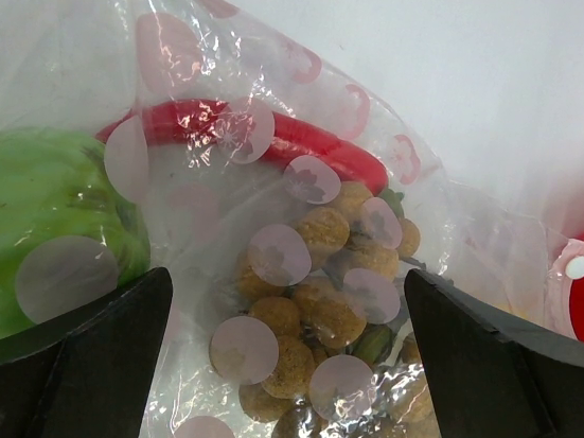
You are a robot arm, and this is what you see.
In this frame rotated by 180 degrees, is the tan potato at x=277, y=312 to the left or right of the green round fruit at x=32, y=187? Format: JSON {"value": "left"}
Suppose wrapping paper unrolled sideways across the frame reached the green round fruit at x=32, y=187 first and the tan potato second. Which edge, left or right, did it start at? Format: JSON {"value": "left"}
